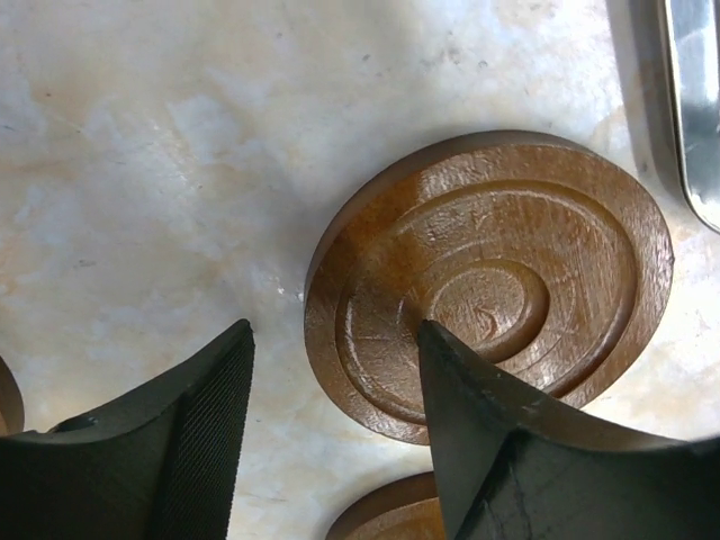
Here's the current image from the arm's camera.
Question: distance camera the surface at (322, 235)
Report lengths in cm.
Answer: approx. 13.8 cm

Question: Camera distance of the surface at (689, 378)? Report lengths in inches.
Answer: approx. 7.3 in

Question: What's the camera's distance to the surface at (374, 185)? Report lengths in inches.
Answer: approx. 5.1 in

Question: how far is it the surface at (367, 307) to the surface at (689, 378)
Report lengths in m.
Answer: approx. 0.131 m

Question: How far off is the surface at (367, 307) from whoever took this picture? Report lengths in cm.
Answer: approx. 14.3 cm

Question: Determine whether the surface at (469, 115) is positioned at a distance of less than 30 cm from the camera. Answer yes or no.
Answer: yes

